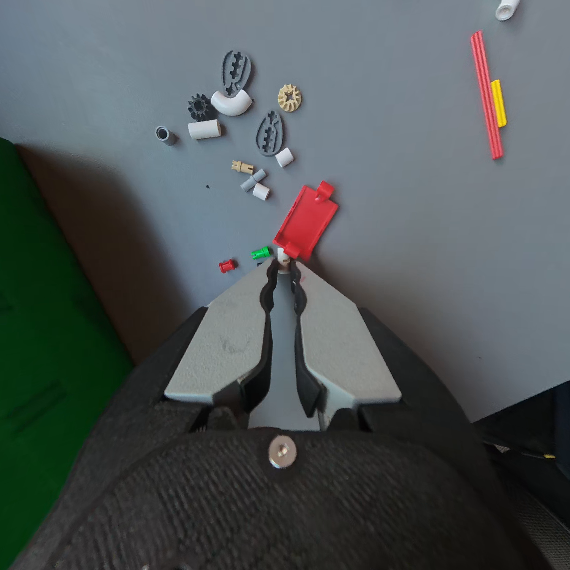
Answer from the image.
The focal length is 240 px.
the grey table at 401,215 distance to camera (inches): 5.8
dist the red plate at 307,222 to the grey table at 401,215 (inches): 2.3
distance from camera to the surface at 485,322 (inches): 6.4
